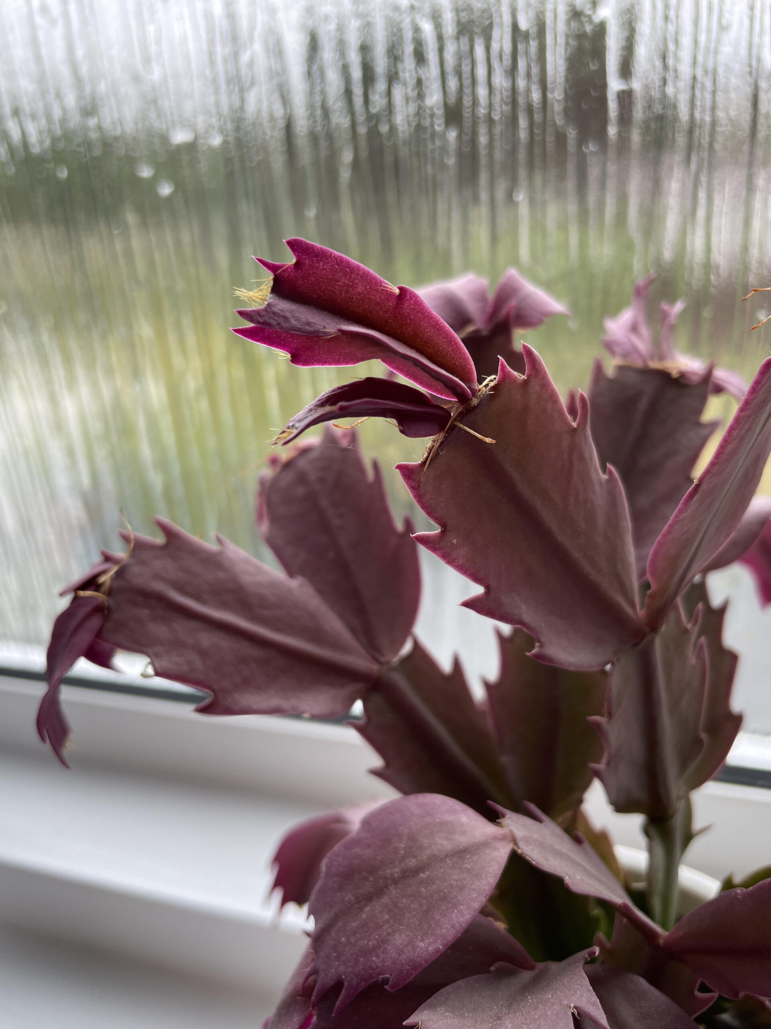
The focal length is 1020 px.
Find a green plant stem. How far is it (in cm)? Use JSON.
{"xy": [666, 861], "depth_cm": 17.7}
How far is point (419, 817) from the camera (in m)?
0.16
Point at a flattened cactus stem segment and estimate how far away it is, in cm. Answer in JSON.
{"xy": [437, 739], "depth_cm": 18.7}
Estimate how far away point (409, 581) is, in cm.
19.0
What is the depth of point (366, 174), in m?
0.26
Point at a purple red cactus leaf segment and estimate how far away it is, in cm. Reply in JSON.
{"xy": [535, 522], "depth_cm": 14.4}
